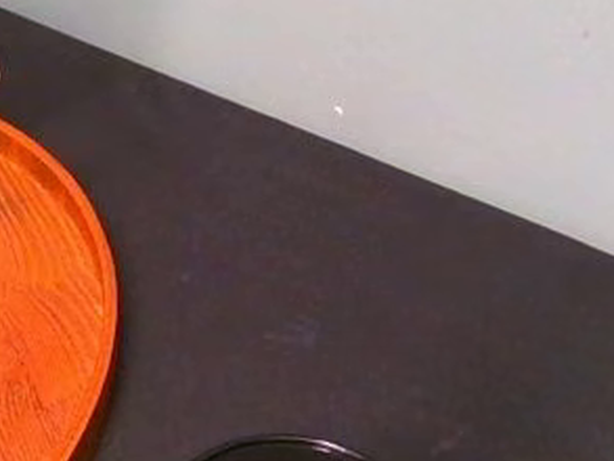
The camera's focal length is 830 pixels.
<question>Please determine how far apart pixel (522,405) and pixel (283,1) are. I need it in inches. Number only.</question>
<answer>9.1</answer>
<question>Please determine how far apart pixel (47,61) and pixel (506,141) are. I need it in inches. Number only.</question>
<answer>9.9</answer>
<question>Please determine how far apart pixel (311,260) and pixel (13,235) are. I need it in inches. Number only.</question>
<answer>4.7</answer>
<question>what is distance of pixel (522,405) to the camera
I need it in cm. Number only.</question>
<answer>28.7</answer>
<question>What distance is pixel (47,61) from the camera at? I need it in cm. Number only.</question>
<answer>45.7</answer>
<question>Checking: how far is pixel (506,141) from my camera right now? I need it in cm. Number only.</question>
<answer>38.4</answer>
